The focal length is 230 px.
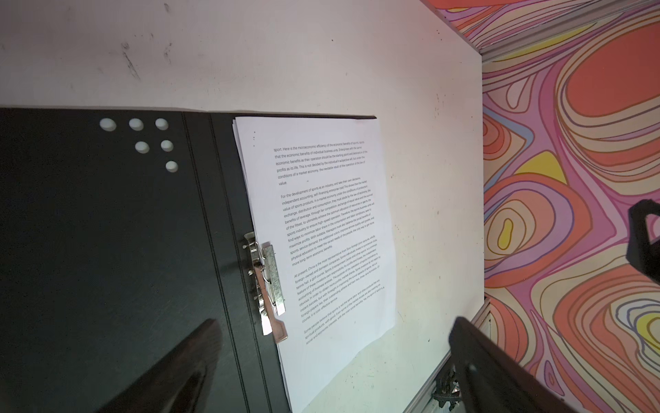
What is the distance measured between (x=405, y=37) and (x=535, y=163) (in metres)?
0.55

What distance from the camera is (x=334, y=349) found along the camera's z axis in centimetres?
29.4

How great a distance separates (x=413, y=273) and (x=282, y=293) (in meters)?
0.28

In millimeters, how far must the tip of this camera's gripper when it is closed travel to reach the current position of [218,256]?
146

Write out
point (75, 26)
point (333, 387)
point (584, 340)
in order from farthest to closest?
1. point (584, 340)
2. point (333, 387)
3. point (75, 26)

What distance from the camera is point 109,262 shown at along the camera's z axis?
15.6 cm

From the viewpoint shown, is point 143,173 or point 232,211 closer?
point 143,173

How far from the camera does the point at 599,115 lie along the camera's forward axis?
55.9cm

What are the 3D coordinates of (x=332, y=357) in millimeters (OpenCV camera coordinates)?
(2, 184, 294)

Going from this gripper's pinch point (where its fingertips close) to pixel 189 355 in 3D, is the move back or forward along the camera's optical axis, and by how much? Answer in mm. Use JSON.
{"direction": "back", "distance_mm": 19}

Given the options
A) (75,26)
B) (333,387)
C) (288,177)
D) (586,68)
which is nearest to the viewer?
(75,26)

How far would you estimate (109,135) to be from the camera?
0.15 metres

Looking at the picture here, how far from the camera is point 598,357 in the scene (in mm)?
599

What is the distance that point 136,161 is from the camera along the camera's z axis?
16.4cm

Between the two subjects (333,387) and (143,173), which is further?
(333,387)

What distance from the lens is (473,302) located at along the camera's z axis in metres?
0.67

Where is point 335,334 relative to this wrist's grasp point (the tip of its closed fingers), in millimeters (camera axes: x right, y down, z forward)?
(6, 107, 202)

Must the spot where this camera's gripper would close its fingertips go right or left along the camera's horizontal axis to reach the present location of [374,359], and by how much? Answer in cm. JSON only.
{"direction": "right", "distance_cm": 6.8}

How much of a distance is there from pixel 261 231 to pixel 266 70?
149 millimetres

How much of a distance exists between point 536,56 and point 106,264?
3.124 ft

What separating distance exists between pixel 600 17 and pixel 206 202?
0.91 meters

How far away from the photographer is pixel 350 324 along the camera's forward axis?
31.4cm

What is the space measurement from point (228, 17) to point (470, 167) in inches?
24.72

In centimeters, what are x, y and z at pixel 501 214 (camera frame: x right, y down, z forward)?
(53.5, 3.4, 72.8)

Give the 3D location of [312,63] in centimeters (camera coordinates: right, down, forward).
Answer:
(-2.2, -15.1, 26.7)

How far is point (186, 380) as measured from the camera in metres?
0.08
